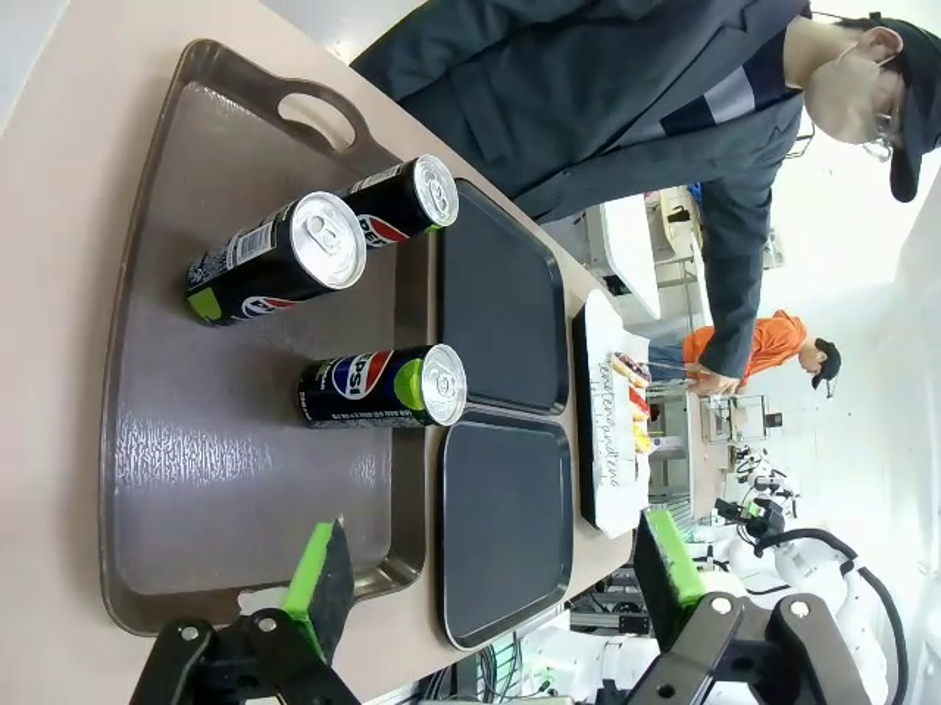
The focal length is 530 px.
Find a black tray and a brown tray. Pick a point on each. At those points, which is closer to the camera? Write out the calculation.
Black tray: at (502, 278), depth ≈ 68.2 cm
Brown tray: at (216, 485), depth ≈ 31.1 cm
Depths: 31.1 < 68.2
Closer: brown tray
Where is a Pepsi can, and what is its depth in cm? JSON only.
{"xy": [409, 199], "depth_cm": 33.5}
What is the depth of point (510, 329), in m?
0.686
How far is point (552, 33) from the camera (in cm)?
58.3
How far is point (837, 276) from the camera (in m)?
3.621
